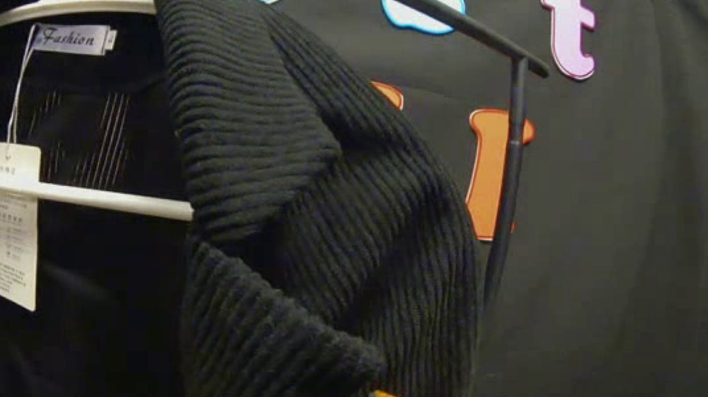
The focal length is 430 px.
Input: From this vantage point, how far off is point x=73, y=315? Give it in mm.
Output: ~182mm
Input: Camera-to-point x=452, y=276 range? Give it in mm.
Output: ~145mm
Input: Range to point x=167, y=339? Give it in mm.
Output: ~192mm
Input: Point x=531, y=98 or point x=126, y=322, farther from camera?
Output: point x=531, y=98
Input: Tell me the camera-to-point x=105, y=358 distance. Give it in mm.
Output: ~187mm
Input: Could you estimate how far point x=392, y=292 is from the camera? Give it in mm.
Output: ~139mm
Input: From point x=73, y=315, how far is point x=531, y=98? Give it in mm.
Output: ~1021mm
